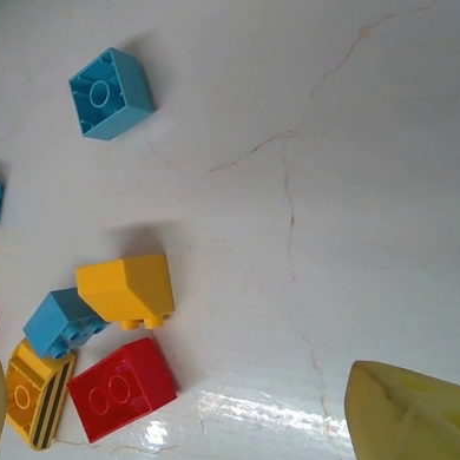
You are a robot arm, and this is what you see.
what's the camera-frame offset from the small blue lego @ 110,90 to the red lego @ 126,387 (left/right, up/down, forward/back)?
Right: 0.3 inches, down: 5.5 inches, back: 0.2 inches
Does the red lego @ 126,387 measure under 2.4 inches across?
Yes
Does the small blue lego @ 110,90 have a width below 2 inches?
Yes
